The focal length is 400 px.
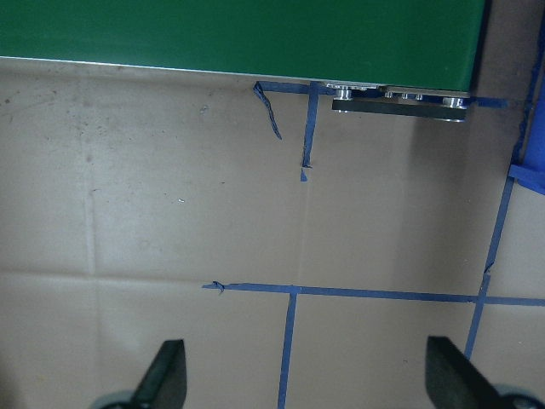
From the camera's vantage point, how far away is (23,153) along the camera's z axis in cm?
44.1

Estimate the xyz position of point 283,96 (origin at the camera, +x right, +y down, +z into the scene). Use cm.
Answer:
(1.1, -11.7, 42.9)

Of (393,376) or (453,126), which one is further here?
(393,376)

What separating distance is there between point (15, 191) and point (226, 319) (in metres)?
0.290

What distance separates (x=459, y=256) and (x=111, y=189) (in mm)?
421

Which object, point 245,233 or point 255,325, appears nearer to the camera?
point 245,233

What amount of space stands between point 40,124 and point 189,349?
322 mm

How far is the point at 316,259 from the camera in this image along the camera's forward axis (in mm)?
481

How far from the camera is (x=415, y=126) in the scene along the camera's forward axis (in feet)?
1.443

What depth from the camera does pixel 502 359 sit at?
20.70 inches

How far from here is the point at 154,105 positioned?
1.407 ft

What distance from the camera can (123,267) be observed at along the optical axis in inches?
18.91

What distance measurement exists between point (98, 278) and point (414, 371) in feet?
1.395

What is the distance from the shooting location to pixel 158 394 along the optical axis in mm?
114

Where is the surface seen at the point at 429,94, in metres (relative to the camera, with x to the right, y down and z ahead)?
(0.141, -0.100, 0.358)

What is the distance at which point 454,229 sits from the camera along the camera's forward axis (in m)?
0.474

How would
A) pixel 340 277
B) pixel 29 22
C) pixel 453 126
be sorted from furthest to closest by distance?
pixel 340 277, pixel 453 126, pixel 29 22

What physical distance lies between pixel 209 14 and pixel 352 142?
201 mm

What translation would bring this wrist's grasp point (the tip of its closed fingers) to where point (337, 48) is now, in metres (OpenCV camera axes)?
(0.044, -0.195, 0.190)

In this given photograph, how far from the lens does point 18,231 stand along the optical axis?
0.465 meters

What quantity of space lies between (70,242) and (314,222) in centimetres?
29.1

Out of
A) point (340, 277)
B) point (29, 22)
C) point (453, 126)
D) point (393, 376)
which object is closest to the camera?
point (29, 22)

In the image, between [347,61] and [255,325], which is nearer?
[347,61]

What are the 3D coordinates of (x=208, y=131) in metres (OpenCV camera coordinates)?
(-0.073, -0.081, 0.438)

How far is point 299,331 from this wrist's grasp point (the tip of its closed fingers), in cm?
36.3

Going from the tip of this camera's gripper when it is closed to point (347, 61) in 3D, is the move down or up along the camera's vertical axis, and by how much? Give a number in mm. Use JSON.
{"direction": "up", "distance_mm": 185}

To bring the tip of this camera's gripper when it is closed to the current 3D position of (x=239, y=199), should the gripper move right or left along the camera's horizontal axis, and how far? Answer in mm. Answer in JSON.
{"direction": "left", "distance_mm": 52}
